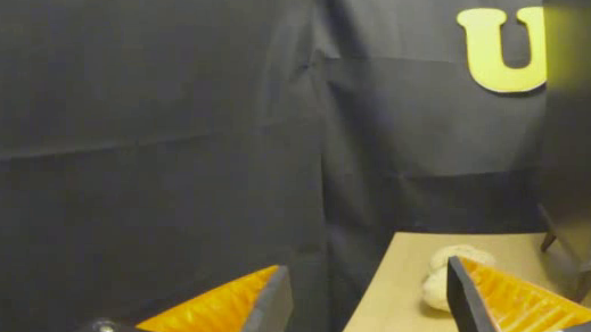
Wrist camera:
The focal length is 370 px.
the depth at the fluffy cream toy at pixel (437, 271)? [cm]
Approximately 62.9 centimeters.
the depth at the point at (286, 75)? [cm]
Approximately 103.9 centimeters.
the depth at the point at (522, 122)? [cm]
Approximately 98.5 centimeters.
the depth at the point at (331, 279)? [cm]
Approximately 132.9 centimeters.
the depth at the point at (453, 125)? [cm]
Approximately 105.4 centimeters.
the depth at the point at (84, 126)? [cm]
Approximately 55.4 centimeters.
